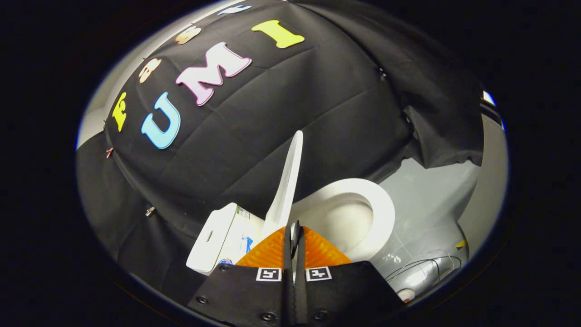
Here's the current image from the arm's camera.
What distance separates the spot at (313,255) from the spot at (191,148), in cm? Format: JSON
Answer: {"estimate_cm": 83.5}
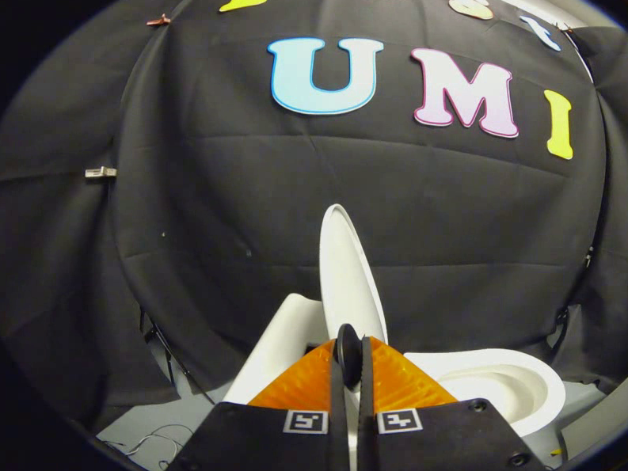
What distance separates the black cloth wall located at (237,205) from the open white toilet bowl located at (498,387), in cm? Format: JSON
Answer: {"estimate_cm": 91.8}
